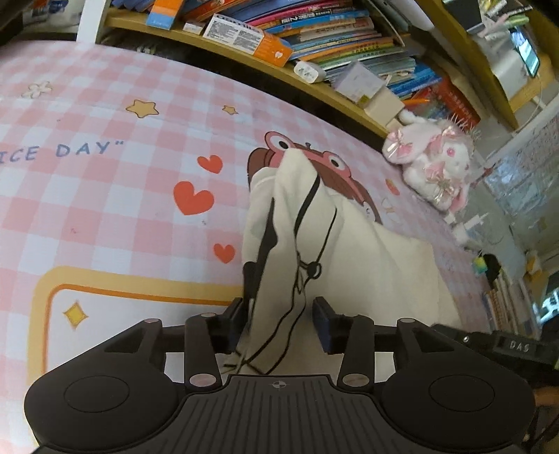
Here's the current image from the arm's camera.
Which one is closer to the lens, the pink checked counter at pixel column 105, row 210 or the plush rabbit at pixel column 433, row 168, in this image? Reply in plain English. The pink checked counter is in front.
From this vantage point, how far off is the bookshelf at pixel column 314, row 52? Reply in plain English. It's roughly 38.2 centimeters from the lens.
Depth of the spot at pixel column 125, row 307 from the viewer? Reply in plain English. Estimated at 12.6 centimeters.
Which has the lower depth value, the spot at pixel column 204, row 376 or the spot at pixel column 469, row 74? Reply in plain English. Should be the spot at pixel column 204, row 376.
